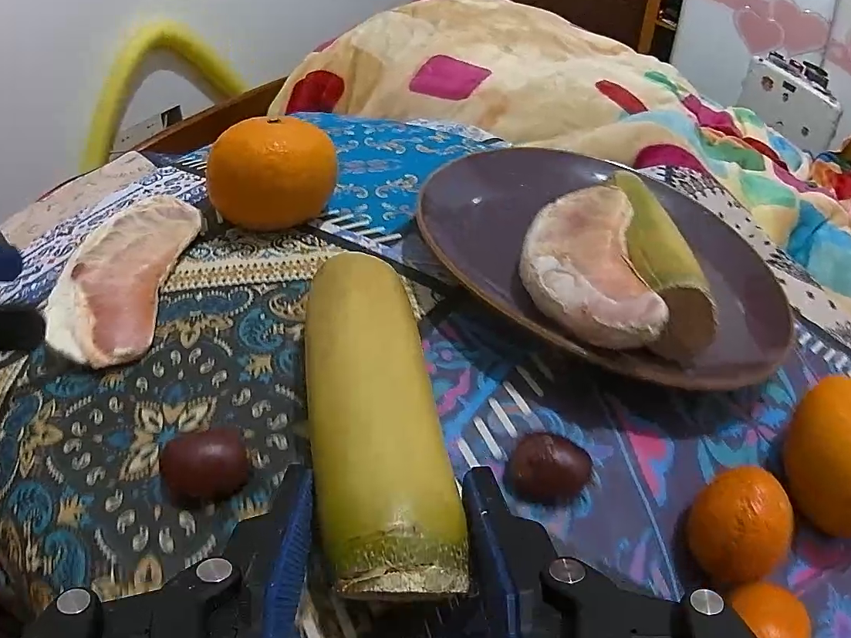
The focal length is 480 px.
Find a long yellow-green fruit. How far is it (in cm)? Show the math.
Location: (380, 422)
Opposite edges: (310, 440), (437, 418)
Apparent size = √((437 - 310)² + (440 - 418)²) = 129 px
Physical size ≈ 3.3 cm
Depth = focal length · physical size / apparent size = 480 · 3.3 / 129 = 12.3 cm
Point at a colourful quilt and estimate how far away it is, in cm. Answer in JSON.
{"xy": [515, 71], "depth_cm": 50.2}
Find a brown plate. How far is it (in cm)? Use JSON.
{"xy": [477, 217], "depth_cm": 22.0}
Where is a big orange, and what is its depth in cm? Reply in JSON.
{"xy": [272, 171], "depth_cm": 19.5}
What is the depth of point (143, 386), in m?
0.156
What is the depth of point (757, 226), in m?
0.318
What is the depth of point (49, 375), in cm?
15.5
